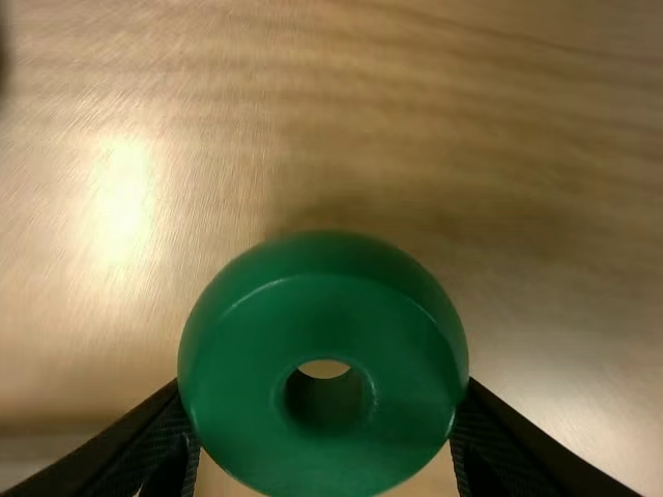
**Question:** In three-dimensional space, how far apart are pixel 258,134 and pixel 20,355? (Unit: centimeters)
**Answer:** 9.1 centimeters.

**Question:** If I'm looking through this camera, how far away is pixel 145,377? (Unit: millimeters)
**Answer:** 114 millimeters.

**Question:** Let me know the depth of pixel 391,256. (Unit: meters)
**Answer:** 0.079 meters.

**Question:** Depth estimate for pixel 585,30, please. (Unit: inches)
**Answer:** 3.3 inches.

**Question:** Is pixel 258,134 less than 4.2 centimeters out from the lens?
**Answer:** Nope.

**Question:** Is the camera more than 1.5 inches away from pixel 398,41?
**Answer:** Yep.

